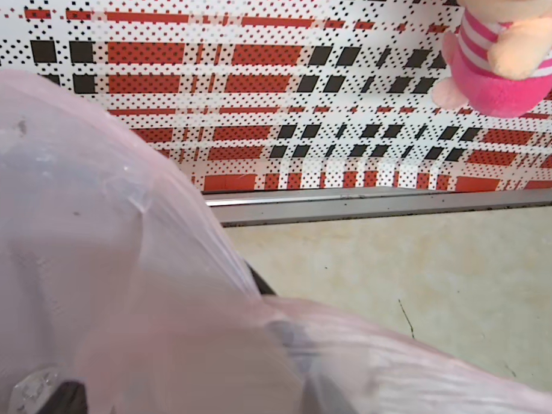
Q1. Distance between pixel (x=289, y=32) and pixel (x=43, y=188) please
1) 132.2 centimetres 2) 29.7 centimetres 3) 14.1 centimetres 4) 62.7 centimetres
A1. 2) 29.7 centimetres

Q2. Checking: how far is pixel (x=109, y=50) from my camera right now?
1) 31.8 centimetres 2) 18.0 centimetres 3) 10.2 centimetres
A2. 1) 31.8 centimetres

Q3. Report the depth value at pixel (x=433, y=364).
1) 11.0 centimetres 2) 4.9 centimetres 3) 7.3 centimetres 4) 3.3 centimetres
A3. 1) 11.0 centimetres

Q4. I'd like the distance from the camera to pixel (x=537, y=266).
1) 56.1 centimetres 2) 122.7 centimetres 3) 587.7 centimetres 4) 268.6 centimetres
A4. 1) 56.1 centimetres

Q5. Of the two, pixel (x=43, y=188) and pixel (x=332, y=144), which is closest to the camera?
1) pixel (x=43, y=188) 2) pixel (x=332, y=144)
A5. 1) pixel (x=43, y=188)

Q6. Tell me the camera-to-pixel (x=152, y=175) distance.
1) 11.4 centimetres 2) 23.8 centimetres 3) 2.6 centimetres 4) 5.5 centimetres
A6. 1) 11.4 centimetres

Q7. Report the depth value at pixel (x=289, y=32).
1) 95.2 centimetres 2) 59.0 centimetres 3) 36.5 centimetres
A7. 3) 36.5 centimetres

